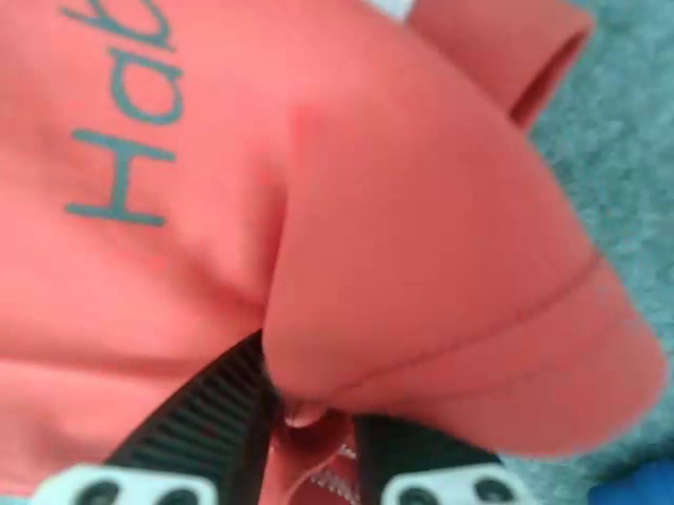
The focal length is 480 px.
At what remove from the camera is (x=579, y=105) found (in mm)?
93

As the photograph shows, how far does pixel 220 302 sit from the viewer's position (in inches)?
4.56

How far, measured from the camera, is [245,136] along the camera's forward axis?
96 millimetres

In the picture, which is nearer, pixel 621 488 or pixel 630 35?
pixel 630 35

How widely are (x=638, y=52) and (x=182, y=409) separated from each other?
0.11m

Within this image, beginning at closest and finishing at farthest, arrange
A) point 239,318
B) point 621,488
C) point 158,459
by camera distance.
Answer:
point 158,459
point 239,318
point 621,488

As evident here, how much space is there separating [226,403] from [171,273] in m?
0.03

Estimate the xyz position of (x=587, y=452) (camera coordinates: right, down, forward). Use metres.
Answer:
(0.081, 0.066, 0.154)

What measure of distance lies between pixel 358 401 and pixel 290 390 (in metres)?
0.02

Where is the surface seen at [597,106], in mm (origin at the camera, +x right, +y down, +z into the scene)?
(51, -28, 94)

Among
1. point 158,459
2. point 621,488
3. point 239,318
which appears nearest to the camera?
point 158,459

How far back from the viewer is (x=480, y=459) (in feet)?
0.27

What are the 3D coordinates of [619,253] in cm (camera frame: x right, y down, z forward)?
(6.7, 0.1, 11.2)

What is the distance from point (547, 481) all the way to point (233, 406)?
0.409ft

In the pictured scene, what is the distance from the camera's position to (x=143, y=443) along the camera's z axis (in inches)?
3.27

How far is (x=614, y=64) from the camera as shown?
89mm

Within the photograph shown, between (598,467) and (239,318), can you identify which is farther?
(598,467)

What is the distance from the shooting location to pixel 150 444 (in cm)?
8.3

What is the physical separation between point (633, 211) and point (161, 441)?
0.11m

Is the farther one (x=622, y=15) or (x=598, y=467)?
(x=598, y=467)

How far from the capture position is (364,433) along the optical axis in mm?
93

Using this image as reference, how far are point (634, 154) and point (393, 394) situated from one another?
71mm

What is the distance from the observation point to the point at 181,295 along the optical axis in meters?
0.11
